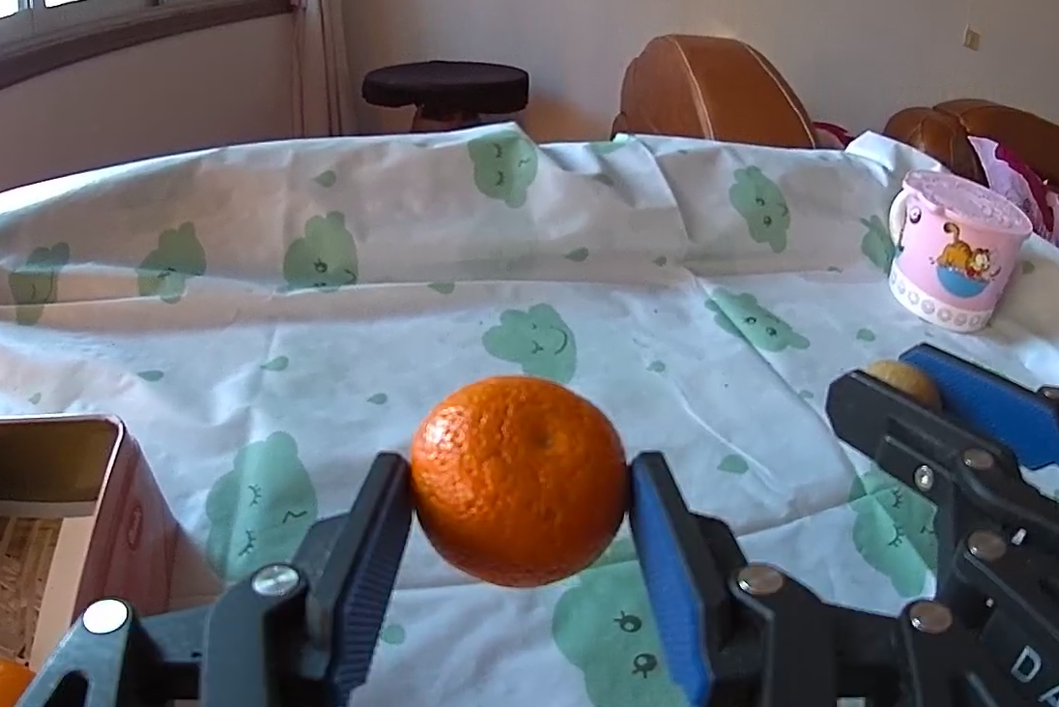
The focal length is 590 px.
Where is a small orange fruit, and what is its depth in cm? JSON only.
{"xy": [516, 461], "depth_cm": 10.7}
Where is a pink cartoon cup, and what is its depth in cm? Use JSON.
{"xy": [957, 235], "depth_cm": 29.4}
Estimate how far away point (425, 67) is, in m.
2.093
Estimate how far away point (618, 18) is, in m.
2.147
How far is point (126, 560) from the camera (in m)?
0.130
